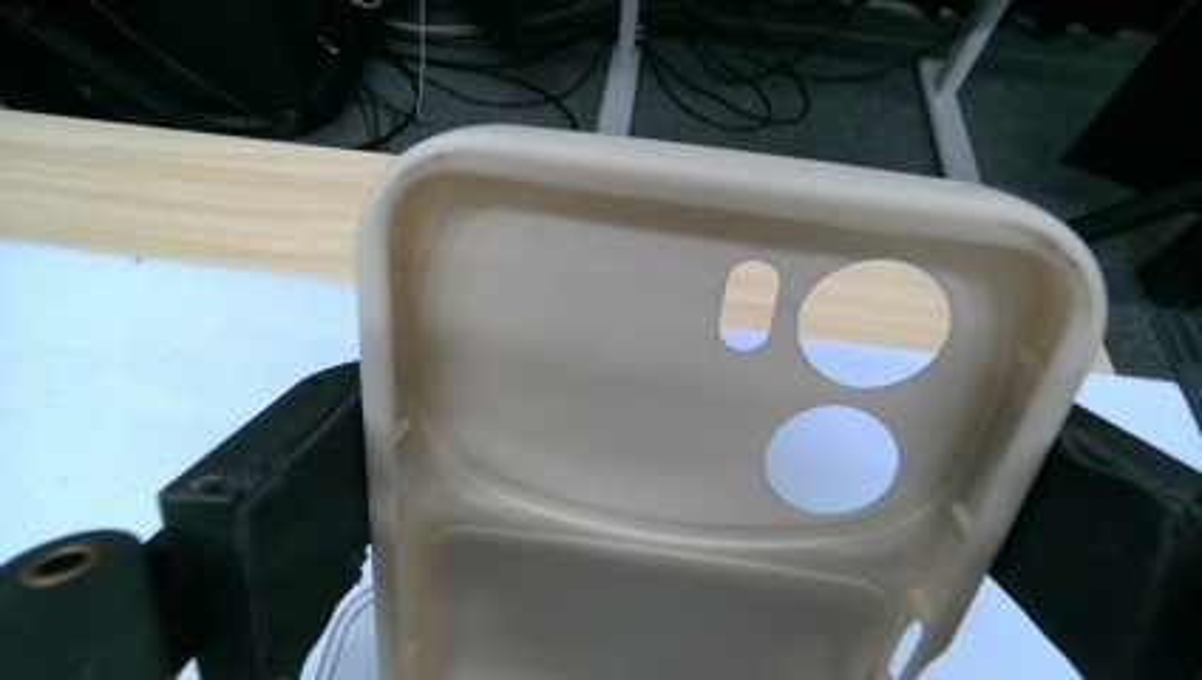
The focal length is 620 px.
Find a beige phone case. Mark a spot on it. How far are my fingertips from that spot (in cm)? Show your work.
Where the fingertips would meet: at (648, 375), depth ≈ 11.2 cm
Beige phone case: at (639, 426), depth ≈ 7.9 cm
Forward = object depth - fingertip depth = 7.9 - 11.2 = -3.3 cm
Right of the fingertips ≈ -0.4 cm
Down from the fingertips ≈ 0.5 cm
Distance = sqrt(forward^2 + right^2 + down^2) = sqrt((-3.3)^2 + (-0.4)^2 + 0.5^2) = 3.4 cm
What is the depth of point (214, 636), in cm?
6.2
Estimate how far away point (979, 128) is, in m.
1.307
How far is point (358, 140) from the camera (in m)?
1.202
